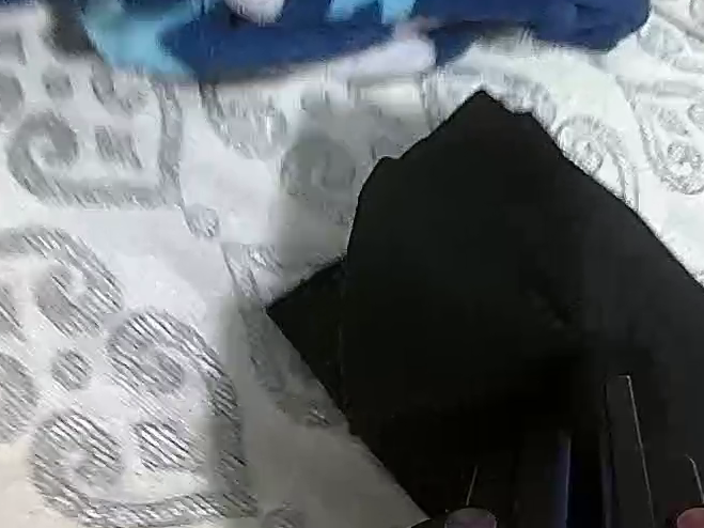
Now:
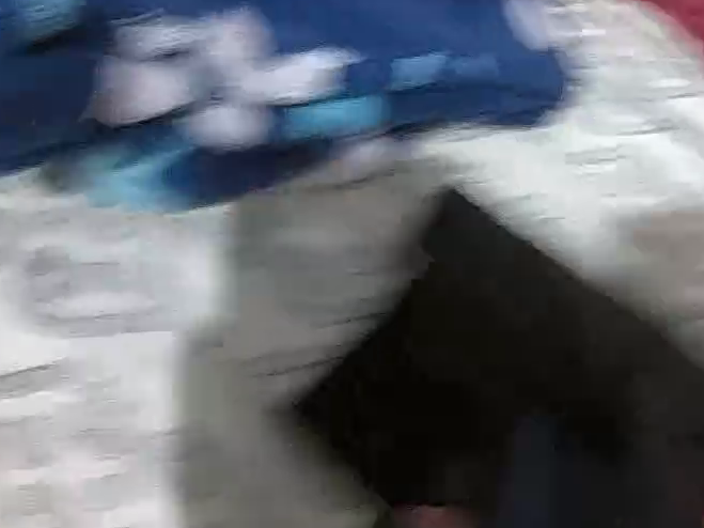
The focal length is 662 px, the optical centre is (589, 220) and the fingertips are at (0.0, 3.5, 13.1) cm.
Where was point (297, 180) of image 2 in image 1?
[329, 67]
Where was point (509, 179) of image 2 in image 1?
[559, 98]
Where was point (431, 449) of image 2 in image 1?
[421, 372]
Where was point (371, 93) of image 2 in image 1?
out of view
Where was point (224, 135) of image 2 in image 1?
out of view
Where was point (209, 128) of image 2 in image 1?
out of view
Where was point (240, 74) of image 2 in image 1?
out of view
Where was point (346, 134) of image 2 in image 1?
[380, 21]
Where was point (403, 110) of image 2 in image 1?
[450, 5]
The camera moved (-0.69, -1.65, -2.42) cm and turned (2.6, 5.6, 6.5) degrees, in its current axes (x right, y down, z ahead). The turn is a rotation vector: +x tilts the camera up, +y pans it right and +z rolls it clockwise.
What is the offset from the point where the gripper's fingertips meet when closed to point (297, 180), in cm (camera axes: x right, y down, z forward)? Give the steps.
Same point in image 1: (329, 67)
Lens distortion: large, but it mostly cancels out here
Corrected for the turn = (329, 67) rotated by (-2.6, -5.6, -6.5) degrees = (239, 127)
Parallax in x = 239 − 297 = -58 px
Pixels from centre = 239 − 589 = -350 px
Depth = (focal length × move right − pixels from centre × move ahead) / parallax = (662 × (-0.69) − (-350) × (-2.42)) / (-58) = (-456.78 − 847) / (-58) = -1303.78 / (-58) = 22.5 cm
Right of the camera ≈ -10.6 cm
Down from the camera ≈ -1.5 cm
From the fingertips = (right, down, depth) − fingertips = (-10.6, -1.5, 22.5) − (0.0, 3.5, 13.1) = (-10.6, -5.0, 9.4) cm
Is that point where the fingertips would close? no
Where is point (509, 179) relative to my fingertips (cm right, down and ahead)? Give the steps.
Same point in image 1: (559, 98)
Lens distortion: small
Corrected for the turn = (559, 98) rotated by (-2.6, -5.6, -6.5) degrees = (482, 136)
Parallax in y = 136 − 179 = -43 px
Pixels from centre = 136 − 220 = -84 px
Depth = (focal length × move down − pixels from centre × move ahead) / parallax = (662 × (-1.65) − (-84) × (-2.42)) / (-43) = (-1092.3 − 203.28) / (-43) = -1295.58 / (-43) = 30.1 cm
Right of the camera = (x − centre x) × depth / focal length = (509 − 589) × 30.1 / 662 = -3.6 cm
Down from the camera = (y − centre y) × depth / focal length = (179 − 220) × 30.1 / 662 = -1.9 cm
From the fingertips = (right, down, depth) − fingertips = (-3.6, -1.9, 30.1) − (0.0, 3.5, 13.1) = (-3.6, -5.4, 17.0) cm
Is that point where the fingertips would close? no
